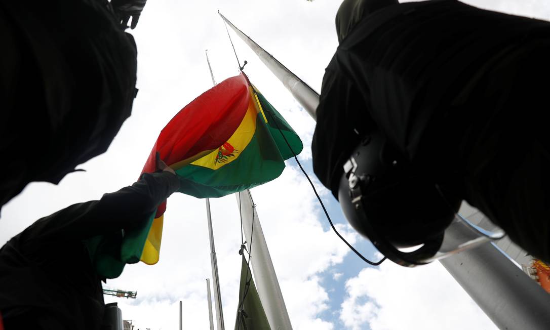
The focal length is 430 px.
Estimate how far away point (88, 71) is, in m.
0.764
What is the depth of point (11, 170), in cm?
71.2
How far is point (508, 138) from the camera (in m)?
0.665
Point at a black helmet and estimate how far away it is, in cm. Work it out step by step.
Position in the image: (393, 202)
Edges: (353, 150), (435, 253)
Size in the image = sqrt((435 - 353)^2 + (253 - 150)^2) = 132 px
True size: about 27.0 cm
Depth = focal length * true size / size in the image = 430 * 27.0 / 132 = 88.0 cm
